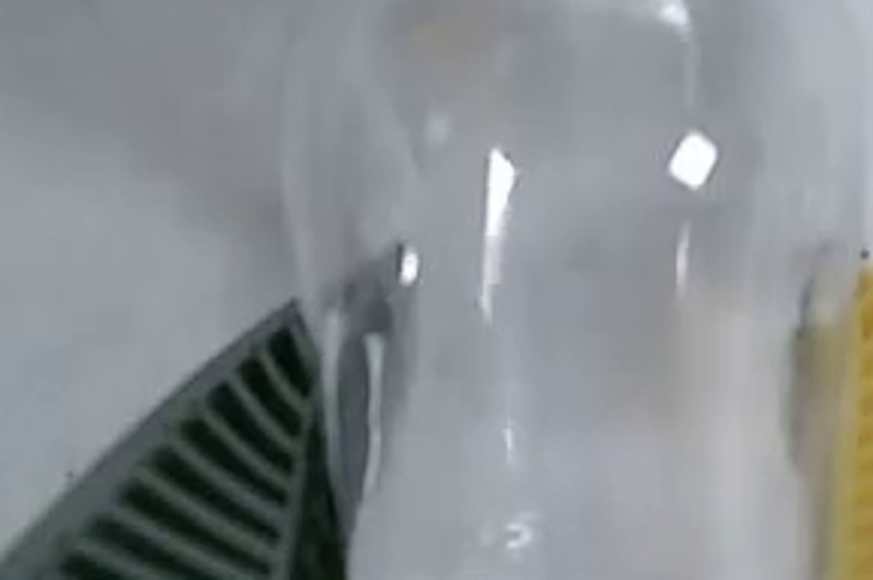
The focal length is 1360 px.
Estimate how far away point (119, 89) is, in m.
0.129
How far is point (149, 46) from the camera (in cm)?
12.8
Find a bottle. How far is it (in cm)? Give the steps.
Location: (578, 104)
Endpoints: (291, 217), (859, 217)
Span in pixels = 859 − 291 = 568 px
Real span ≈ 5.7 cm
Distance from the camera = focal length × real span ÷ span in pixels = 1360 × 5.7 ÷ 568 = 13.6 cm
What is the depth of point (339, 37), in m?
0.137
